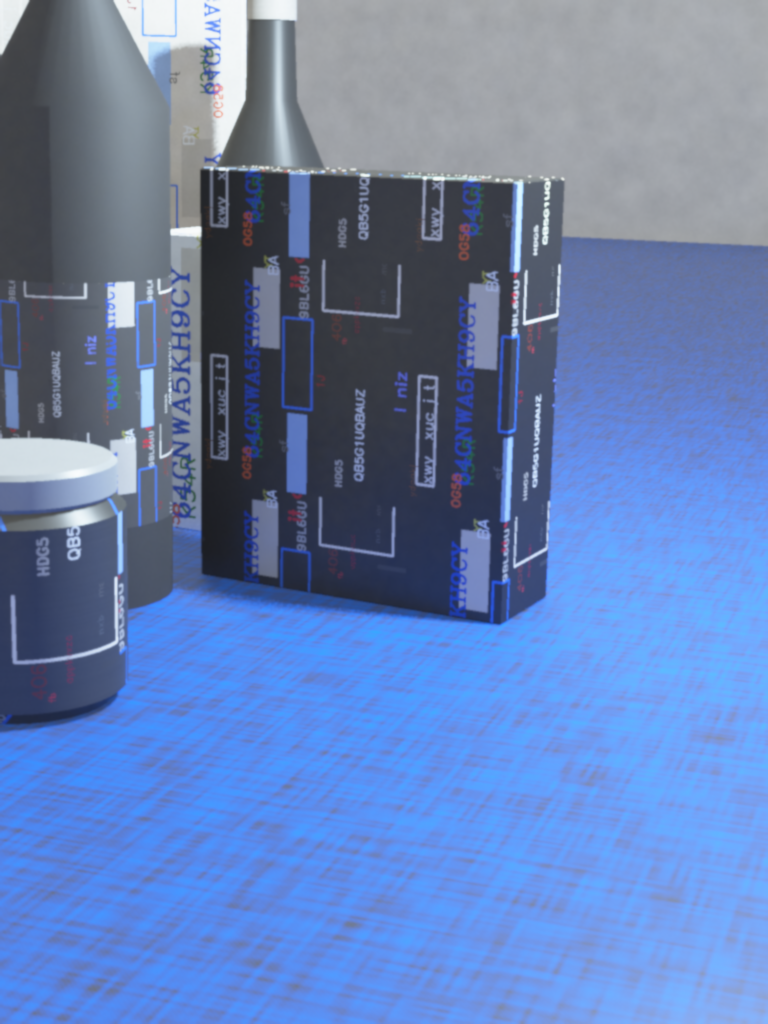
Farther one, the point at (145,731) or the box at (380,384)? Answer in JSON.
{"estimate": "box at (380,384)"}
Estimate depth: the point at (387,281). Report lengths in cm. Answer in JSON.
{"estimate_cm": 80.0}
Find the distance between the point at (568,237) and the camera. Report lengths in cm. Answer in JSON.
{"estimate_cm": 321.7}
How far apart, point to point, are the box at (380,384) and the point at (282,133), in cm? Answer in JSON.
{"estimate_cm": 28.5}
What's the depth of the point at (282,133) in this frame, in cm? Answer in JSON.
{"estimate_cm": 103.5}
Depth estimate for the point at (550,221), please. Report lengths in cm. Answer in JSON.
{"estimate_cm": 79.9}
